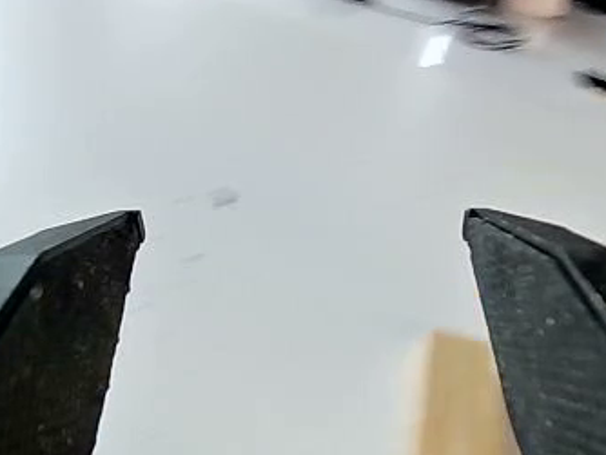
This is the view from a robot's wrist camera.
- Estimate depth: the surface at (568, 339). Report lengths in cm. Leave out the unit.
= 6.9
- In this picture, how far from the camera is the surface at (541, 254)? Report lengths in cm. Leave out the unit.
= 7.5
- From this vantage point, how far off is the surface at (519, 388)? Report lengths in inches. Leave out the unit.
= 3.3
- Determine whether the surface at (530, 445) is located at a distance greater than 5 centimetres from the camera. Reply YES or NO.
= YES.
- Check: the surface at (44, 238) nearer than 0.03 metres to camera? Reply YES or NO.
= NO.
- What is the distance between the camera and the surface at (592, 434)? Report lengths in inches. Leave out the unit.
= 2.5
